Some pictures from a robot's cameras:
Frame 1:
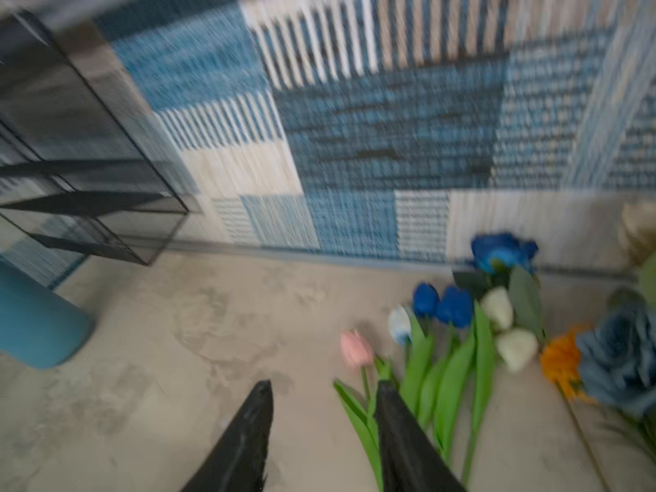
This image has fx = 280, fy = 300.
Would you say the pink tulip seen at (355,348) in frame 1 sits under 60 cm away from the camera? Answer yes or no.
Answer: yes
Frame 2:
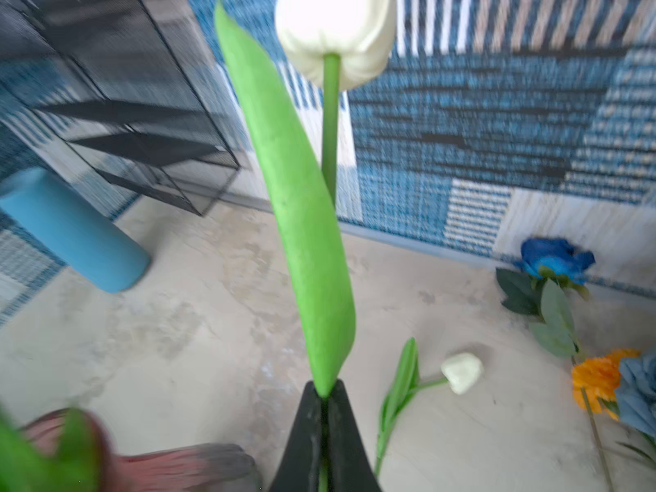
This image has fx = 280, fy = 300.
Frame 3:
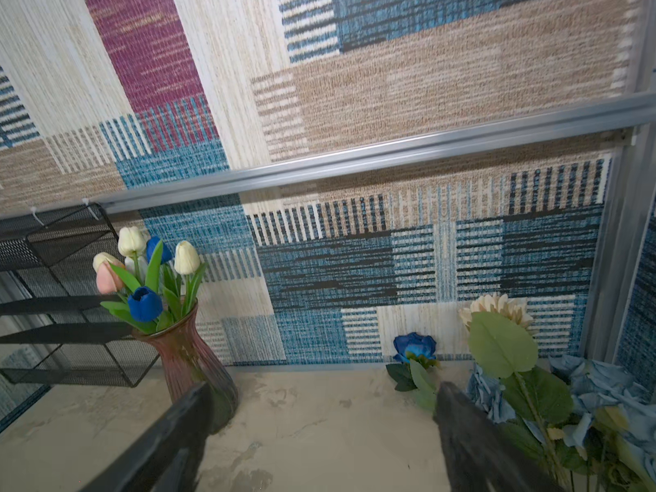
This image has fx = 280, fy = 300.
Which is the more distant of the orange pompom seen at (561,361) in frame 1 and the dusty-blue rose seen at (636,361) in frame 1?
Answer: the orange pompom
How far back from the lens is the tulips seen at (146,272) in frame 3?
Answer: around 38.6 cm
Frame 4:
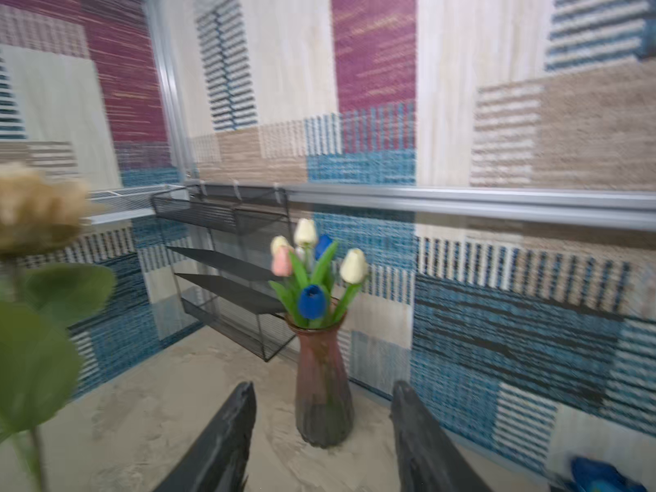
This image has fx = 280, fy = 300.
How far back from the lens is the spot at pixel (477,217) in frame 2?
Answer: around 39.2 cm
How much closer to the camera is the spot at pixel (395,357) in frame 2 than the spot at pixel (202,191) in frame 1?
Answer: 15.7 cm
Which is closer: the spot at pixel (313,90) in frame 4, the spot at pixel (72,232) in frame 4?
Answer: the spot at pixel (72,232) in frame 4
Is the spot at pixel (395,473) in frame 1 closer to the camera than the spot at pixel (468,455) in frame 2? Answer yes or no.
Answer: yes
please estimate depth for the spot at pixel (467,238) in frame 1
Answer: around 39.2 cm
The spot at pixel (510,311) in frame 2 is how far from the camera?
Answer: around 35.8 cm
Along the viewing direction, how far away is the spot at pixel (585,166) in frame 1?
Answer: around 28.7 cm
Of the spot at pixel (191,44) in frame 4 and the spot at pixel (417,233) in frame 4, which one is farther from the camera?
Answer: the spot at pixel (191,44) in frame 4
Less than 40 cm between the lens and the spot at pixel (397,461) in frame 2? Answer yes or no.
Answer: yes
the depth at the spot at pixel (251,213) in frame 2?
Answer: around 58.0 cm
